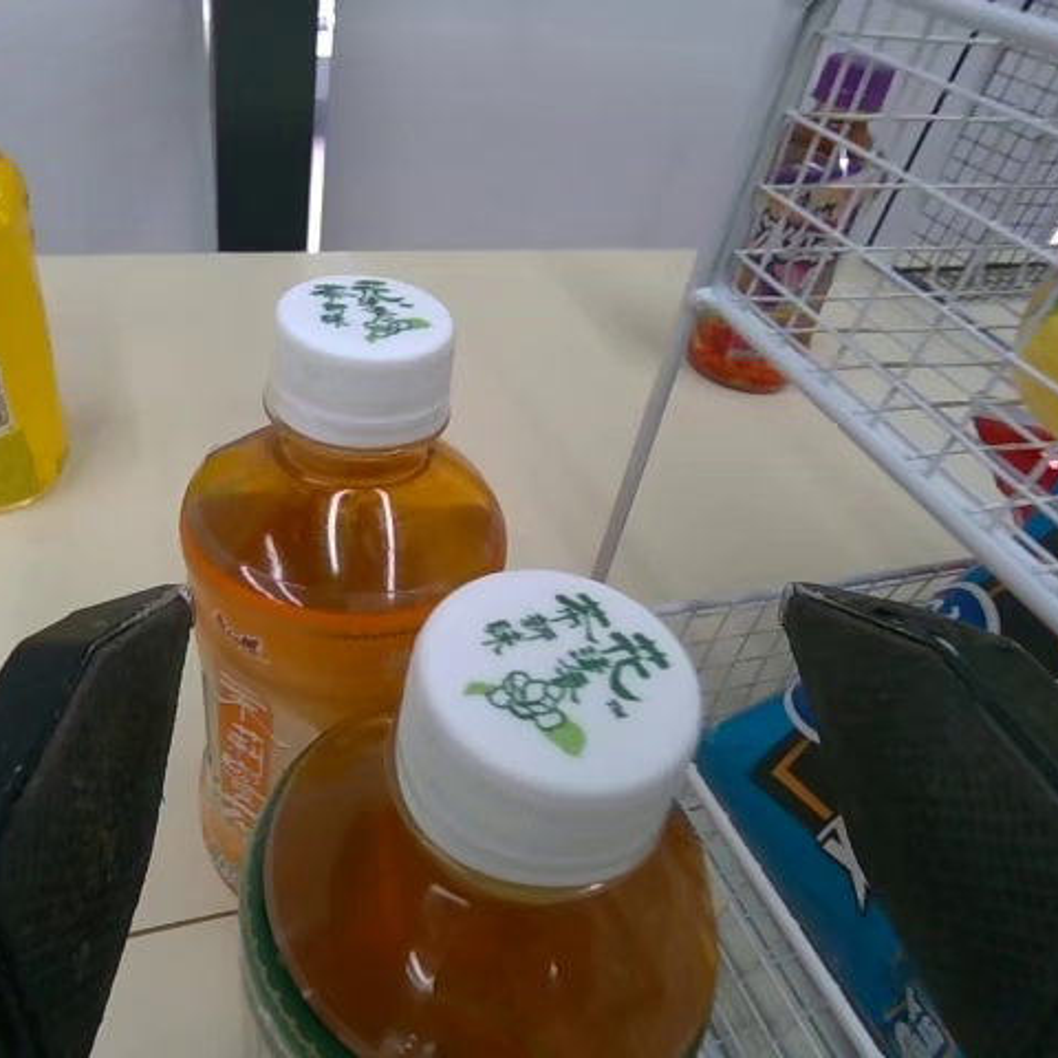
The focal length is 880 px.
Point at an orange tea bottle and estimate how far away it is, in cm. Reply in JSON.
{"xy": [474, 880], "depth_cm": 8.7}
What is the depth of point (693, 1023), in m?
0.097
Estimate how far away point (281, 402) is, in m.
0.138
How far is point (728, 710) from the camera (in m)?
0.281
